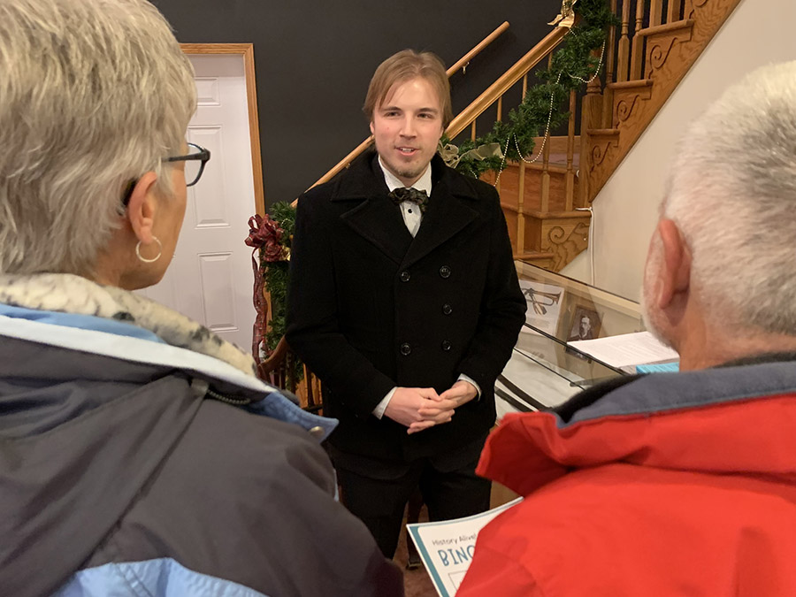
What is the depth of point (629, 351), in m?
1.774
